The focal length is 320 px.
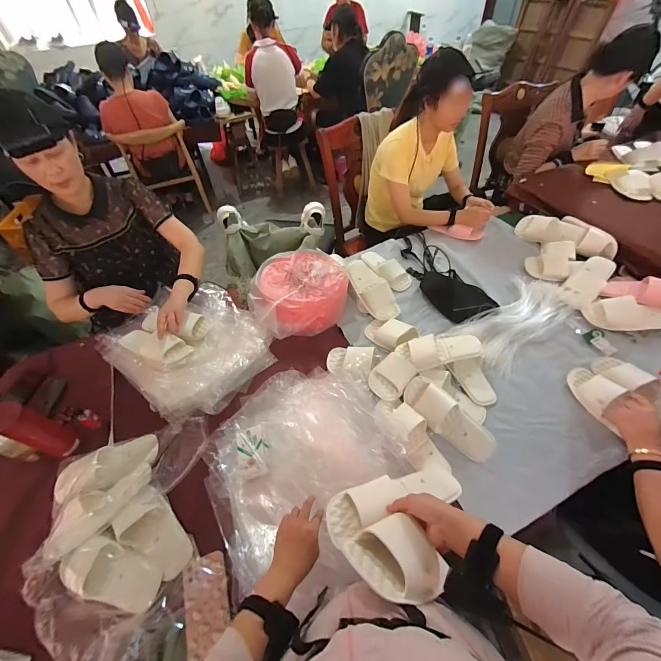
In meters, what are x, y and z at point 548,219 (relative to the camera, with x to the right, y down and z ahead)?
(0.783, -0.400, 1.137)

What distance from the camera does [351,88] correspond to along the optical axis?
6.837ft

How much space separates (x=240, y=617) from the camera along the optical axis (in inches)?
17.36

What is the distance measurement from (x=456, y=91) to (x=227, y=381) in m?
1.154

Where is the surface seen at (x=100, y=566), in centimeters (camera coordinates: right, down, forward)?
(-44.0, 45.3, 60.6)

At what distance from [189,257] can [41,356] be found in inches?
20.90

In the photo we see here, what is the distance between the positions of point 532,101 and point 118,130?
214.5 centimetres

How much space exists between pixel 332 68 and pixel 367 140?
43.54 inches

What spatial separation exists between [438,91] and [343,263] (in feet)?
2.182

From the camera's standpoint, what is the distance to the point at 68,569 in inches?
23.77

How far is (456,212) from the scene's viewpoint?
119.7 centimetres

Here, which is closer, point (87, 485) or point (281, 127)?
point (87, 485)

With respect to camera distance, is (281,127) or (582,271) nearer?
(582,271)

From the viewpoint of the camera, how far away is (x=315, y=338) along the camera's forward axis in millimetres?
995

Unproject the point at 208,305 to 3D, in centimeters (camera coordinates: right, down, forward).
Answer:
(-40.1, -8.2, 104.3)

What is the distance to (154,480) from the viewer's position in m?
0.683

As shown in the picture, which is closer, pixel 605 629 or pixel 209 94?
pixel 605 629

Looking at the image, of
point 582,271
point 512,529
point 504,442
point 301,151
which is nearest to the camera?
point 512,529

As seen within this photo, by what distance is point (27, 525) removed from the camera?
685mm

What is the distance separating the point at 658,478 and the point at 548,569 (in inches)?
16.92

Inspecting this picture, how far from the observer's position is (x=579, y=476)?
70.2 centimetres

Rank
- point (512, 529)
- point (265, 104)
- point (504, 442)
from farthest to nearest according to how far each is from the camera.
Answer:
point (265, 104)
point (504, 442)
point (512, 529)

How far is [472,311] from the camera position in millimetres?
941
